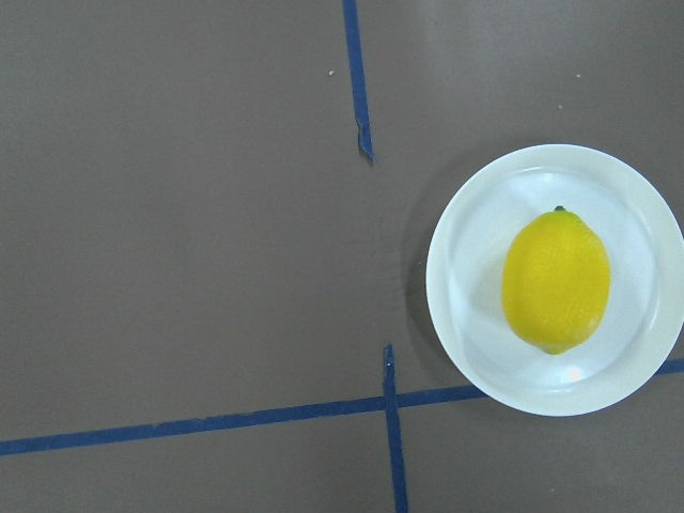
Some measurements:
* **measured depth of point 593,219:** 366 millimetres
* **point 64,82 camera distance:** 359 millimetres
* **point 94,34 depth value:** 362 millimetres
